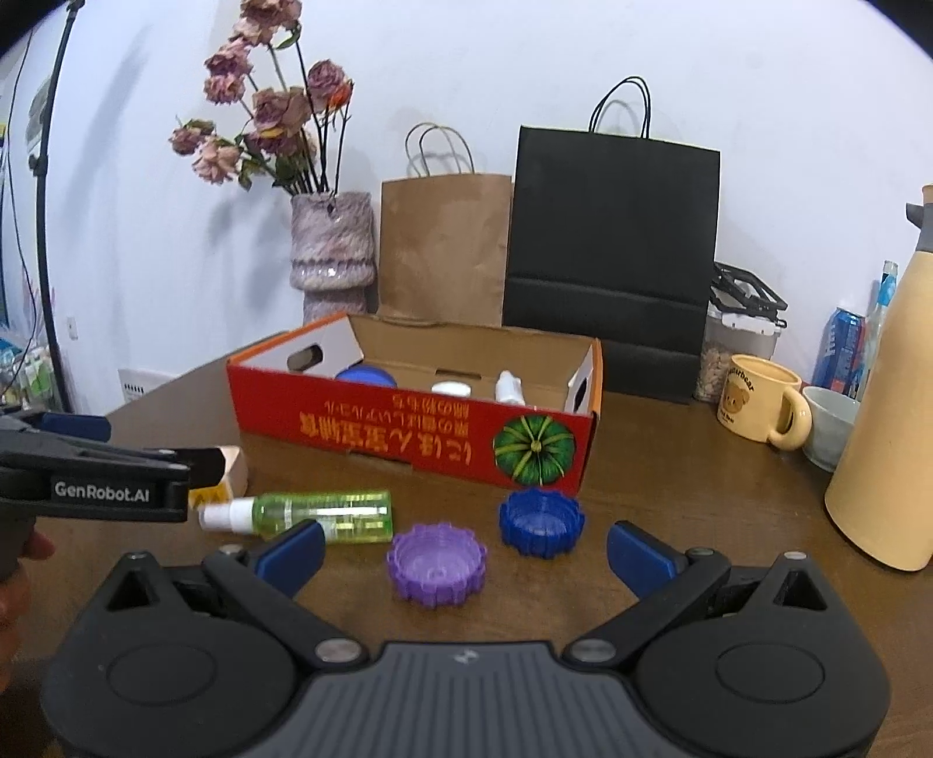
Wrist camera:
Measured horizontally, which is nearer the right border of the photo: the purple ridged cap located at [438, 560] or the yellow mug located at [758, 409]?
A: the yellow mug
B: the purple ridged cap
A
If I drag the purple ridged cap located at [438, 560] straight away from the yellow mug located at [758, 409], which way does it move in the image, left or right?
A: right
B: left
B
